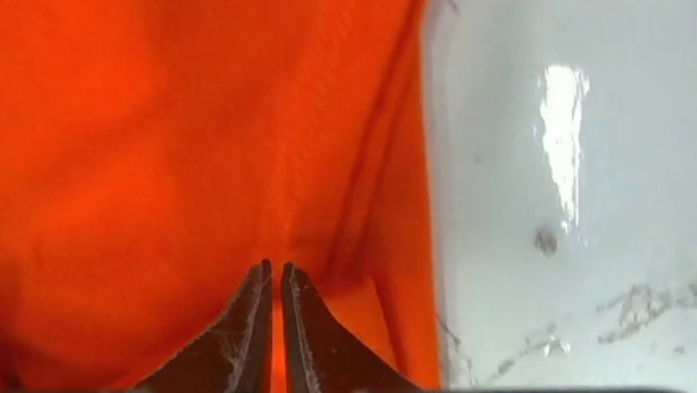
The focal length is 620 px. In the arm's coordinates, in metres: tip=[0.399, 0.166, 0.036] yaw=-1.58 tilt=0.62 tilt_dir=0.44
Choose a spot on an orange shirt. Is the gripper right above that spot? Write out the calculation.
Orange shirt: at (102, 64)
Going straight down, the gripper lands at: (295, 254)
Error right in the image: about -0.051 m
Error up in the image: about 0.049 m
Image right, in the arm's axes = (cos(yaw), sin(yaw)) = (cos(-1.58), sin(-1.58)) = (-0.009, -1.000)
Image up, in the arm's axes = (-sin(yaw), cos(yaw)) = (1.000, -0.009)
Move = error right * image right + error up * image up = -0.051 * (-0.009, -1.000) + 0.049 * (1.000, -0.009) = (0.049, 0.051) m
New position = tip + move = (0.399, 0.166) + (0.049, 0.051) = (0.448, 0.217) m
Length of the move = sqrt(0.049^2 + 0.051^2) = 0.071 m
Lined up (within 0.02 m)? 0.071 >= 0.02, so no
